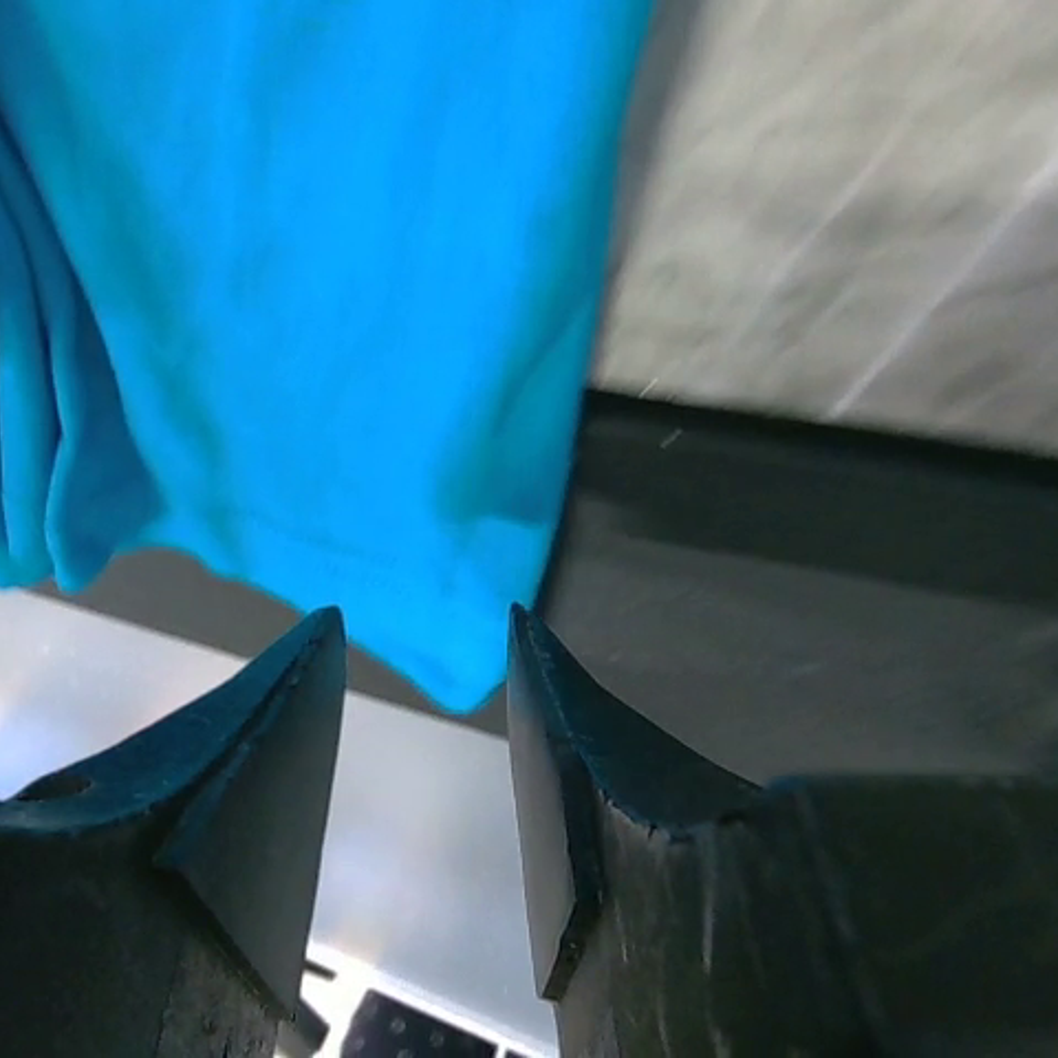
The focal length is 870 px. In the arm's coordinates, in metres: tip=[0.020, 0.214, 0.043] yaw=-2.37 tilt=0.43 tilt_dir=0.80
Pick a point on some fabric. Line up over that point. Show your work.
Fabric: pixel (232, 276)
Where the gripper would land: (482, 530)
Gap right in the picture ≈ -0.051 m
Gap up in the picture ≈ 0.037 m
Picture right, in the arm's axes = (cos(yaw), sin(yaw)) = (cos(-2.37), sin(-2.37)) = (-0.717, -0.697)
Picture up, in the arm's axes = (-sin(yaw), cos(yaw)) = (0.697, -0.717)
Move = gap right × picture right + gap up × picture up = -0.051 × (-0.717, -0.697) + 0.037 × (0.697, -0.717) = (0.062, 0.009) m
New position = tip + move = (0.020, 0.214) + (0.062, 0.009) = (0.082, 0.223) m
Length of the move = √(0.062² + 0.009²) = 0.063 m
Lined up to begin with (within 0.02 m)? 0.063 ≥ 0.02, so no
